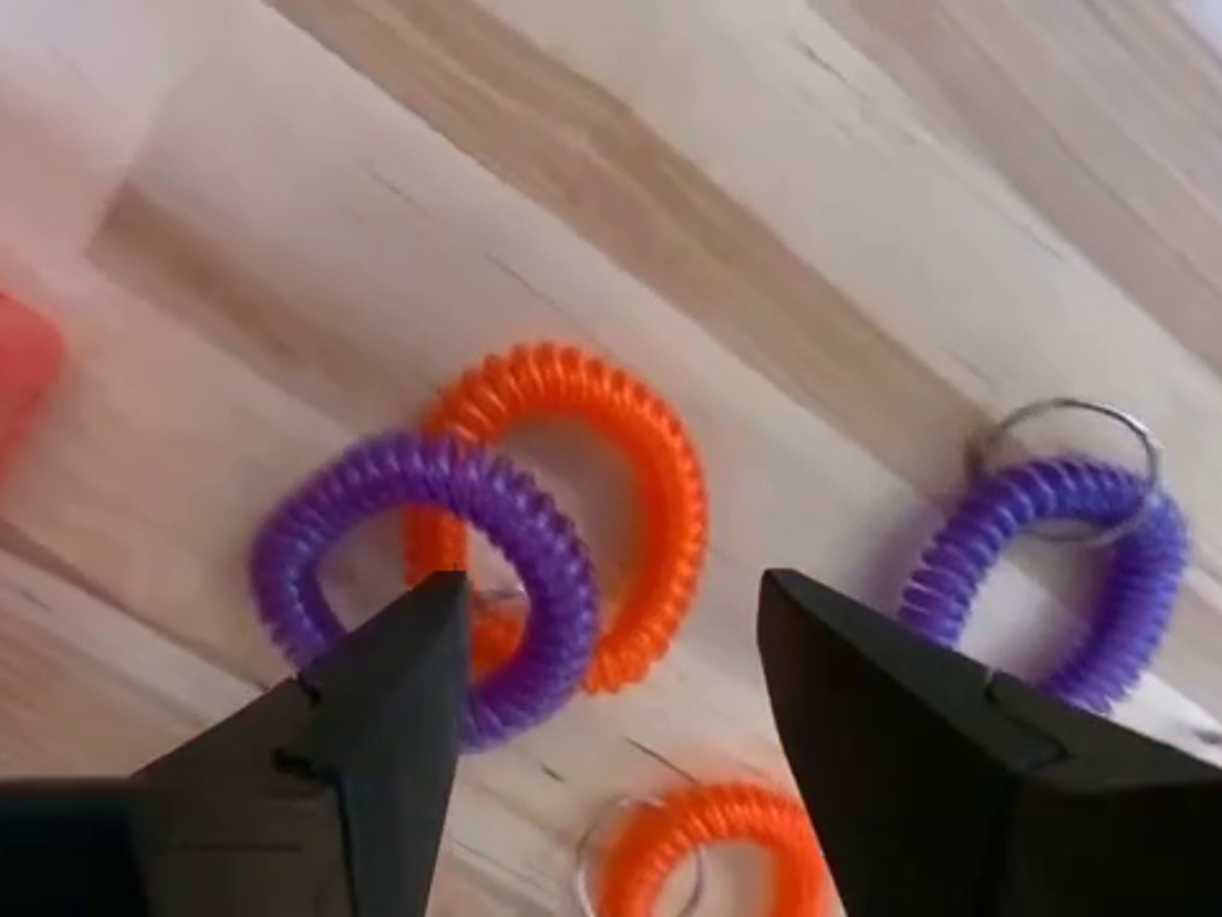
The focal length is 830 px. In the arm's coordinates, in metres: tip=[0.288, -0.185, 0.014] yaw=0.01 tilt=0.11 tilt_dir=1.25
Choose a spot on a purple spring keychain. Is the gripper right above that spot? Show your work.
Purple spring keychain: pixel (400, 469)
Spot straight below the gripper: (606, 538)
Error right in the picture ≈ -0.030 m
Error up in the picture ≈ 0.014 m
Picture right, in the arm's axes = (cos(yaw), sin(yaw)) = (cos(0.01), sin(0.01)) = (1.000, 0.010)
Picture up, in the arm's axes = (-sin(yaw), cos(yaw)) = (-0.010, 1.000)
Move = error right × picture right + error up × picture up = -0.030 × (1.000, 0.010) + 0.014 × (-0.010, 1.000) = (-0.030, 0.014) m
Target = tip + move = (0.288, -0.185) + (-0.030, 0.014) = (0.258, -0.171) m
Distance to move = √((-0.030)² + 0.014²) = 0.033 m
Lined up (within 0.02 m)? 0.033 ≥ 0.02, so no
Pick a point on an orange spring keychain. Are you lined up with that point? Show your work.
Orange spring keychain: pixel (548, 380)
Spot straight below the gripper: (606, 538)
Error right in the picture ≈ -0.010 m
Error up in the picture ≈ 0.026 m
Picture right, in the arm's axes = (cos(yaw), sin(yaw)) = (cos(0.01), sin(0.01)) = (1.000, 0.010)
Picture up, in the arm's axes = (-sin(yaw), cos(yaw)) = (-0.010, 1.000)
Move = error right × picture right + error up × picture up = -0.010 × (1.000, 0.010) + 0.026 × (-0.010, 1.000) = (-0.010, 0.026) m
Target = tip + move = (0.288, -0.185) + (-0.010, 0.026) = (0.278, -0.159) m
Distance to move = √((-0.010)² + 0.026²) = 0.028 m
Lined up (within 0.02 m)? 0.028 ≥ 0.02, so no
